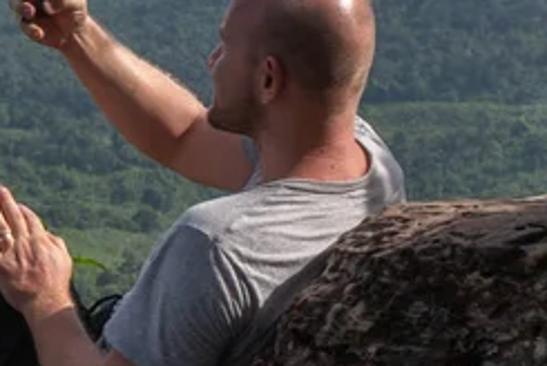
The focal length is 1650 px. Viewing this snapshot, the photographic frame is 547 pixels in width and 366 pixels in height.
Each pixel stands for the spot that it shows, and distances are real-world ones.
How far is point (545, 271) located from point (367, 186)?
72 centimetres

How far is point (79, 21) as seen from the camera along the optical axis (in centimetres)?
477

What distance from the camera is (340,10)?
3.61 meters

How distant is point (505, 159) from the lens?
69.7 metres

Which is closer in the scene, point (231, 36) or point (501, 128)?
point (231, 36)

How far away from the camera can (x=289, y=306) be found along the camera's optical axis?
3554 millimetres

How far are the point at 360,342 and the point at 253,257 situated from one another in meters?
0.36

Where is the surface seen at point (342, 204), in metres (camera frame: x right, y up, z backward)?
(0.16, -0.05, -3.82)

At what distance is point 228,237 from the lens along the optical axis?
3549mm

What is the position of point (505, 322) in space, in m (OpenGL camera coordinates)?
(0.45, -0.27, -3.24)

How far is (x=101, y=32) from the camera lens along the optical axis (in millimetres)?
4889

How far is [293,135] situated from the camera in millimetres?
3717

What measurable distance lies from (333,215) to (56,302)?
68 cm

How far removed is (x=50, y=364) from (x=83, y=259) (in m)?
1.66

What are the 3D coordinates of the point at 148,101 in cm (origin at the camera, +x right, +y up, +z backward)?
(-37, 24, -487)

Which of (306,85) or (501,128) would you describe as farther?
(501,128)

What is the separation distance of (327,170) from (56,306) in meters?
0.71

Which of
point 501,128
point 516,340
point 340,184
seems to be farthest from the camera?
point 501,128

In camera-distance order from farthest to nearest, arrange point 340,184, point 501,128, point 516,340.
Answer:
point 501,128
point 340,184
point 516,340

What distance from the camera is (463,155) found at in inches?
2806

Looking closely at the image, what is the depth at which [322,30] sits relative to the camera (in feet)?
11.8

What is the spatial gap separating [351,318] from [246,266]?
1.00 ft
